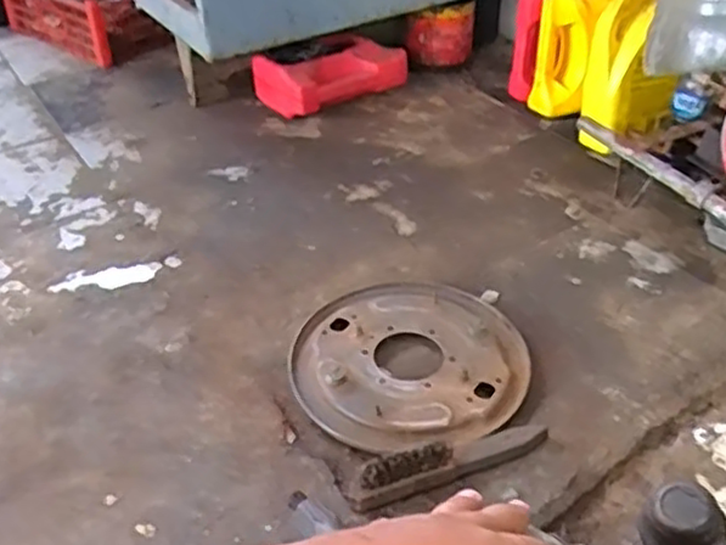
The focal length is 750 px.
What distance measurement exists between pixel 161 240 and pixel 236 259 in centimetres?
13.3

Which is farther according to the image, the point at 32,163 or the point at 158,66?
the point at 158,66

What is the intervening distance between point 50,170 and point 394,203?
59.2 centimetres

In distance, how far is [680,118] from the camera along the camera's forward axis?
1.186 meters

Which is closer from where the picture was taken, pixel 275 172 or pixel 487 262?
pixel 487 262

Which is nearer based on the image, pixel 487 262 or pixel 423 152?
pixel 487 262

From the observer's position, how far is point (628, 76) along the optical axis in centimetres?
121.0

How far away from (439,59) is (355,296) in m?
0.695

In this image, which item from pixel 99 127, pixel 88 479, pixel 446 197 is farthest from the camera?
pixel 99 127

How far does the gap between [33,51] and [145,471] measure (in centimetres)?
108.7

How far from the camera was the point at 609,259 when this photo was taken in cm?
110.9

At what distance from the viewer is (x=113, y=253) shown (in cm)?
113.5

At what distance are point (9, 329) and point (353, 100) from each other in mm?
750

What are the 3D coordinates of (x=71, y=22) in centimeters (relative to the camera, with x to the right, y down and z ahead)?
(-59.9, -51.3, 153.5)

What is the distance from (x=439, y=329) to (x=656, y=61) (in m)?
0.494

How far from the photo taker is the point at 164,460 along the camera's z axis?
859 millimetres

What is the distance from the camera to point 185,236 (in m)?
1.167

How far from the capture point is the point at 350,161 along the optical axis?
1.293 m

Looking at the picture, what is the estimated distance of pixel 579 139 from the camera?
1.316m

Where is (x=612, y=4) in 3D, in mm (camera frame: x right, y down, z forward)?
(393, -423, 1179)

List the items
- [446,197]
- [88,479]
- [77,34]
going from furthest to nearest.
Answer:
[77,34]
[446,197]
[88,479]

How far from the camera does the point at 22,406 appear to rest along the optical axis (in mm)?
902

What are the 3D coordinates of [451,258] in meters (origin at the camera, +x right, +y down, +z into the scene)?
(0.132, -0.021, 1.108)
